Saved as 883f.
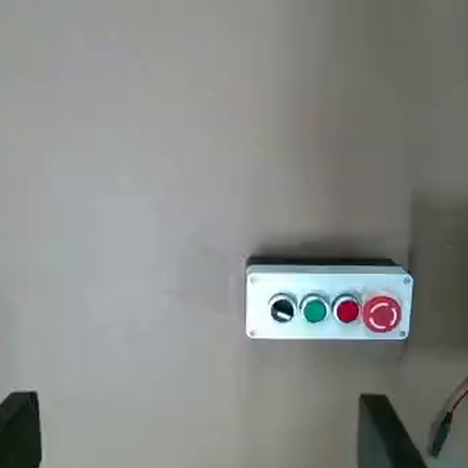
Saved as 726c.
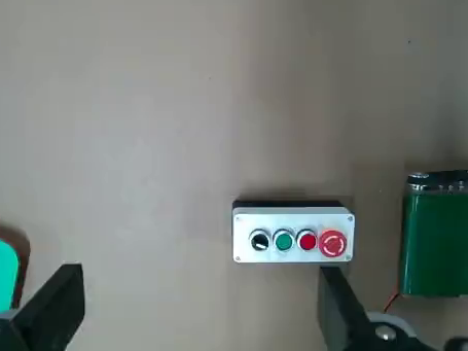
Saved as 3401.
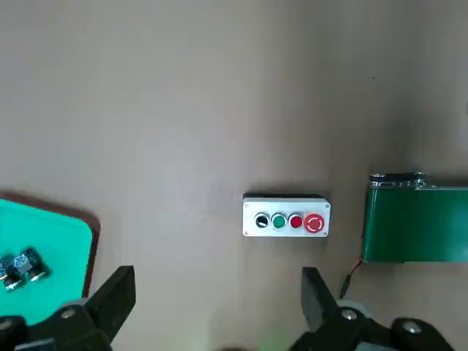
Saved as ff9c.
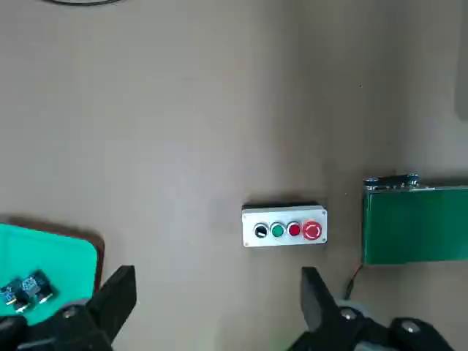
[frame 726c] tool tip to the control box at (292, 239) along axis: 385 mm.
